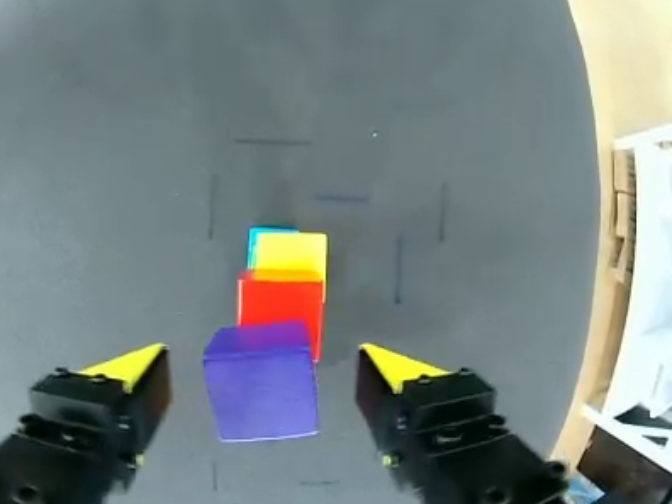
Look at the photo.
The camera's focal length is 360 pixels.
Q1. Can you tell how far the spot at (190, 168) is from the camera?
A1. About 22.4 cm

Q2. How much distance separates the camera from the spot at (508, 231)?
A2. About 25.3 cm

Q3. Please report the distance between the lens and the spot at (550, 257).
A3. About 26.0 cm

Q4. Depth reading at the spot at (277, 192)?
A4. About 23.2 cm

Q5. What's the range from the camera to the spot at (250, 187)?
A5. About 23.0 cm

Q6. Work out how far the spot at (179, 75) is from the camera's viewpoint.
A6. About 21.8 cm

